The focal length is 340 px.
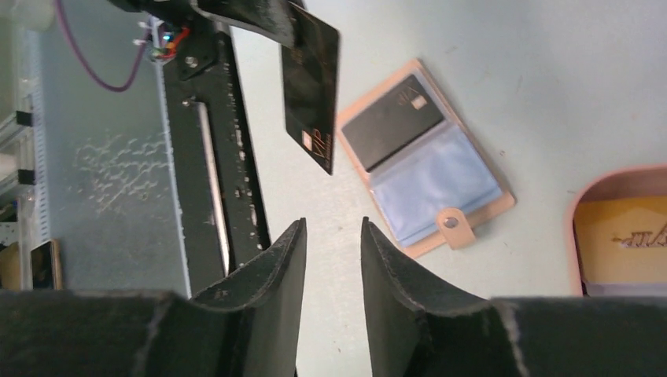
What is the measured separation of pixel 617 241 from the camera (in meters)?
0.220

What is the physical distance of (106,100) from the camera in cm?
55.1

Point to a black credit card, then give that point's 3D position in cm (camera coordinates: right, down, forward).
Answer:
[311,86], at (-1.3, -5.2, 17.4)

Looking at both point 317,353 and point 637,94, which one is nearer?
point 637,94

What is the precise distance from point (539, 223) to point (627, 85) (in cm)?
11.7

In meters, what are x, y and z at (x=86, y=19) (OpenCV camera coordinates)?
(-0.454, -0.309, 0.610)

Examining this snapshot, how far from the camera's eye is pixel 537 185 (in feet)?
0.866

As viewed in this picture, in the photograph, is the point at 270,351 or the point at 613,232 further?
the point at 613,232

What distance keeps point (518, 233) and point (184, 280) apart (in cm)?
38.3

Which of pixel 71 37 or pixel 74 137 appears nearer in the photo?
pixel 74 137

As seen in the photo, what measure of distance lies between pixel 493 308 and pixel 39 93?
2.941 feet

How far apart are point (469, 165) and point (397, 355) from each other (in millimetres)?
244

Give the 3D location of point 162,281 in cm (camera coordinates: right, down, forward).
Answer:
(-23.1, 12.4, 44.8)

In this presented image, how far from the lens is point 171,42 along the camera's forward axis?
0.475 metres

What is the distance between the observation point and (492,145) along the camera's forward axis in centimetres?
28.2

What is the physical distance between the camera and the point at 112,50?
559mm

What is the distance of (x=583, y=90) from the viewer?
25.6 cm

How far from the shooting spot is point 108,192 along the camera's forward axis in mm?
523

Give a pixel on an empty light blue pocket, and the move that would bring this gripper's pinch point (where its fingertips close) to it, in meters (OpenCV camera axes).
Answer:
[436,192], offset (0.088, -0.014, 0.141)
